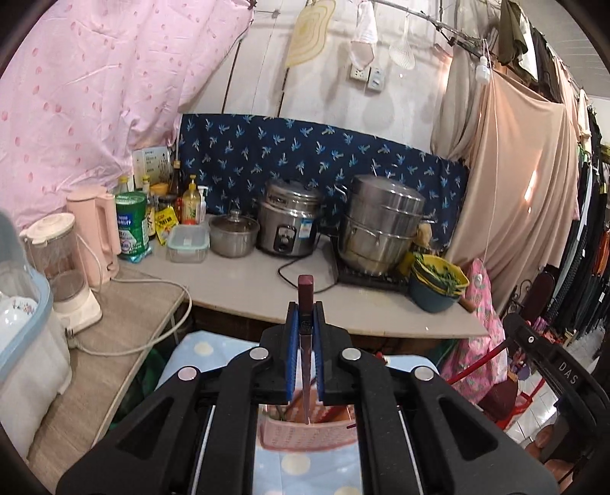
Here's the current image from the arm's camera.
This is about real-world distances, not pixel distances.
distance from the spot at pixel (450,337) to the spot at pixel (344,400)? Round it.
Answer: 0.80 m
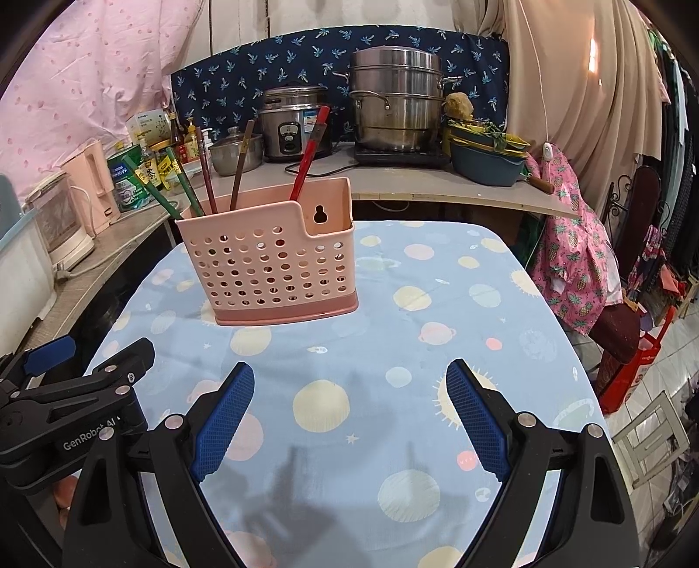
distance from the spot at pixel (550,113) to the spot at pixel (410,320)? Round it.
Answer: 1.10 m
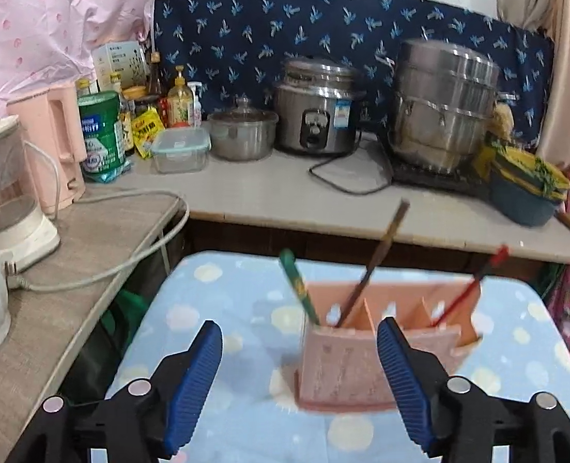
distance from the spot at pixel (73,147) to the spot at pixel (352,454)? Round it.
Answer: 0.64 m
